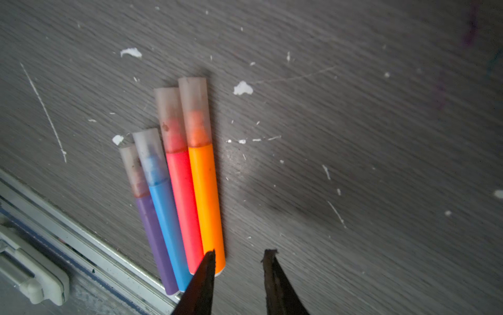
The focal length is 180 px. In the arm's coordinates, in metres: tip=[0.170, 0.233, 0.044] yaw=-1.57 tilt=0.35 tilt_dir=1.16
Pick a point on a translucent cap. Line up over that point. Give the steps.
Translucent cap: pixel (194, 109)
Spot straight below the gripper: (254, 218)
Error right in the picture ~ -0.033 m
Error up in the picture ~ 0.071 m
Picture right, in the arm's axes = (cos(yaw), sin(yaw)) = (cos(-1.57), sin(-1.57)) = (0.001, -1.000)
Picture up, in the arm's axes = (-sin(yaw), cos(yaw)) = (1.000, 0.001)
Move = error right * picture right + error up * picture up = -0.033 * (0.001, -1.000) + 0.071 * (1.000, 0.001) = (0.071, 0.033) m
Target = tip + move = (0.170, 0.233) + (0.071, 0.033) = (0.241, 0.266) m
Length of the move = sqrt(0.071**2 + 0.033**2) = 0.078 m
Lined up before moving (within 0.02 m)? 0.078 >= 0.02, so no
